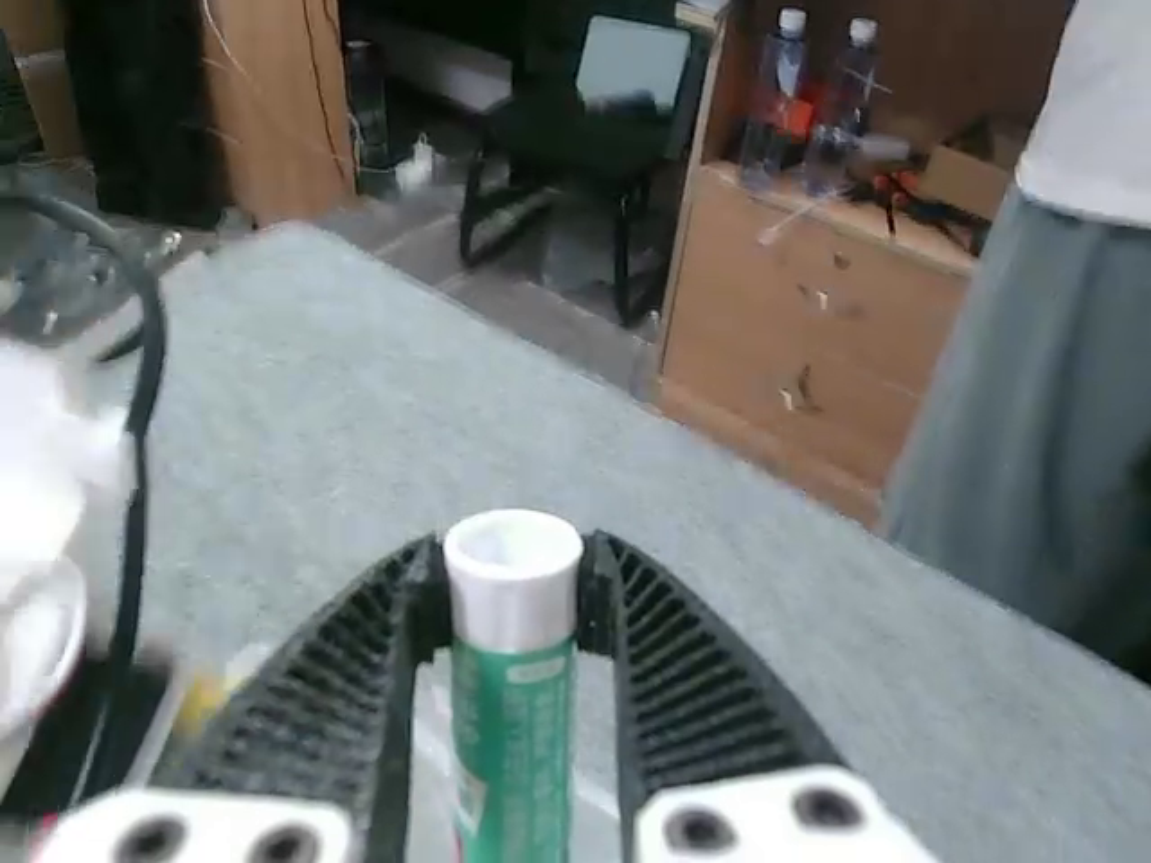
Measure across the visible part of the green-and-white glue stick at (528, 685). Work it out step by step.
Real size: about 1.9 cm
Opposite edges: (452, 685), (574, 685)
Apparent size = 574 - 452 = 122 px
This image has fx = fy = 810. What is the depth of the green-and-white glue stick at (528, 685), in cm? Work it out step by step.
Distance = focal length * real size / apparent size = 810 * 1.9 / 122 = 12.6 cm
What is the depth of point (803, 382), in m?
1.338
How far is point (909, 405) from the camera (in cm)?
123.8
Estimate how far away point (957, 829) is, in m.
0.392
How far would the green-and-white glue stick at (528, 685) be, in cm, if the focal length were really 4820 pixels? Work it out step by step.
Distance = focal length * real size / apparent size = 4820 * 1.9 / 122 = 75.1 cm
